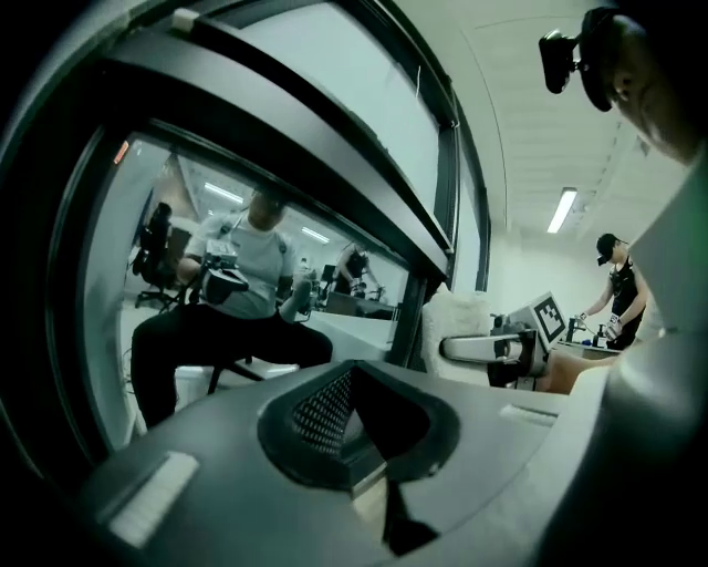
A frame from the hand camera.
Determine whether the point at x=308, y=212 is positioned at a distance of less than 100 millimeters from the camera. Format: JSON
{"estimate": false}
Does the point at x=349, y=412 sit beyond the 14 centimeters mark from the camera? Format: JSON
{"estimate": false}
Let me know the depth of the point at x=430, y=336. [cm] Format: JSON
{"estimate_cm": 20.0}
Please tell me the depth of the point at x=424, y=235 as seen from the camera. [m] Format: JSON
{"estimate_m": 0.417}
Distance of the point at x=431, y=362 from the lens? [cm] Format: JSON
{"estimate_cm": 18.8}
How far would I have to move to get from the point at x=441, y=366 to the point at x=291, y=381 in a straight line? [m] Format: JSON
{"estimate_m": 0.179}
